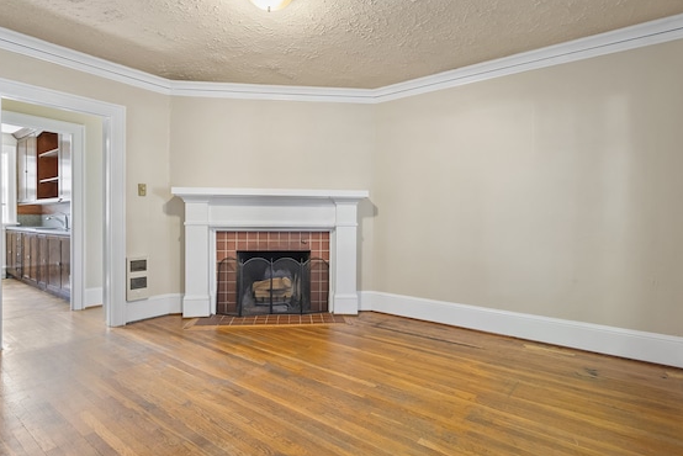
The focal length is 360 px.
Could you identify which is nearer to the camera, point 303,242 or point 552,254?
point 552,254

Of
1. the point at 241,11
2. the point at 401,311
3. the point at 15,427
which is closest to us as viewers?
the point at 15,427

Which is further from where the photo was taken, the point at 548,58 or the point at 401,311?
the point at 401,311

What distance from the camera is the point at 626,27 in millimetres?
2641

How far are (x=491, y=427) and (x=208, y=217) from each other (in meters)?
3.00

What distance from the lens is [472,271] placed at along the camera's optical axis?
3.40 meters

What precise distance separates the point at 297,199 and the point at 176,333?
170 cm

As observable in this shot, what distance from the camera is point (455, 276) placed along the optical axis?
11.5 ft

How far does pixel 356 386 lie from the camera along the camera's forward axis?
7.32 ft

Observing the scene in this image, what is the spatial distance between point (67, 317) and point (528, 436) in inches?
166

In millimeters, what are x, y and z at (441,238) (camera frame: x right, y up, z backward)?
(981, -104, -3575)

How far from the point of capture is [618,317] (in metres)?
2.77

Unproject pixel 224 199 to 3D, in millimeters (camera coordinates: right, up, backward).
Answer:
(-1202, 296, -3670)

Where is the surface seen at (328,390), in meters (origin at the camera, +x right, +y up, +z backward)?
(-0.08, -0.98, -2.17)

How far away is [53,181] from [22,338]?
3558 mm

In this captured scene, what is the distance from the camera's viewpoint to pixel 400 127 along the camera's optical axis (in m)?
3.79

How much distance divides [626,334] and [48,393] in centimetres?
389

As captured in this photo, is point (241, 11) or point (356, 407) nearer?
point (356, 407)

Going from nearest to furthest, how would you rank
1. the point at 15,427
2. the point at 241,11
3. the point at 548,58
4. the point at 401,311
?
the point at 15,427 → the point at 241,11 → the point at 548,58 → the point at 401,311

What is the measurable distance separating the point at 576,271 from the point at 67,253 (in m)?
5.37

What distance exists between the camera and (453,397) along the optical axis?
2.12 m

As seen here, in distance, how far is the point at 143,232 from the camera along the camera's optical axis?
358cm

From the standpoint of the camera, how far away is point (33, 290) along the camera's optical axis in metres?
4.99
